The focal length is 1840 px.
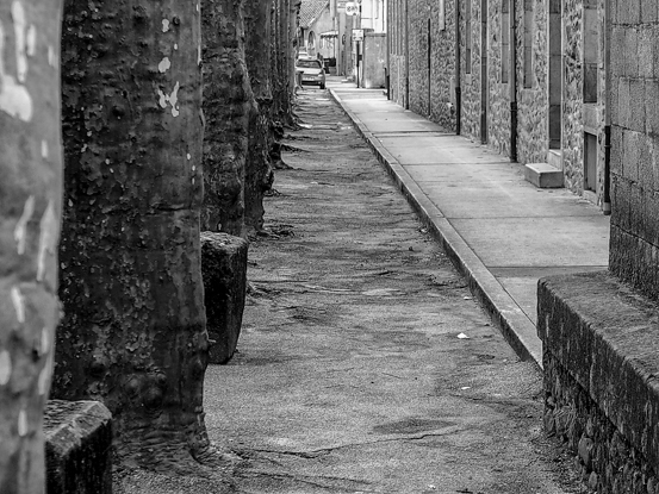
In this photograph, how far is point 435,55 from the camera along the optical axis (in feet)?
112

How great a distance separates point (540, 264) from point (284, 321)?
7.71ft

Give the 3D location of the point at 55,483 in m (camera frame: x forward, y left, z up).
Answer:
(4.72, 0.69, -0.60)

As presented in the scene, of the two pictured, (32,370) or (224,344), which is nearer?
(32,370)

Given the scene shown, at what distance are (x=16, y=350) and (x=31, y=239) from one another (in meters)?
0.11

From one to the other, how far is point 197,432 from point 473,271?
17.5ft

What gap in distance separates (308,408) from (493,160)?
14.8 meters

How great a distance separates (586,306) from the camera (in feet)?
21.8

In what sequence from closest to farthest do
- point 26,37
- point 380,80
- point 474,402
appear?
1. point 26,37
2. point 474,402
3. point 380,80

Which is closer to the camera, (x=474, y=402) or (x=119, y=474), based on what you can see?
(x=119, y=474)

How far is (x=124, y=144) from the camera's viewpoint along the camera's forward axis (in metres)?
6.40

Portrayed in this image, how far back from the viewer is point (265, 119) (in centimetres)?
1621

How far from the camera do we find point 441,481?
22.3 feet

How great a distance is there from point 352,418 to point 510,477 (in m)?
1.28

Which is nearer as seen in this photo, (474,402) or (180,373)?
(180,373)

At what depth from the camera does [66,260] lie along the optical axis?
648 cm

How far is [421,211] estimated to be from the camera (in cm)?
1637

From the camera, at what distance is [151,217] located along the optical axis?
6501 mm

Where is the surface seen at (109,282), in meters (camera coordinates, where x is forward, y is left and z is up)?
(6.50, 0.76, -0.12)

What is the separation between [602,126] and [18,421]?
1433 cm

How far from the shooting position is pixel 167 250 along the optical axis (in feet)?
21.6

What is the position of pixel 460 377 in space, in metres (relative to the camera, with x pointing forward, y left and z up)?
(8.91, -0.63, -0.64)

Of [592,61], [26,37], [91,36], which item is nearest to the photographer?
[26,37]
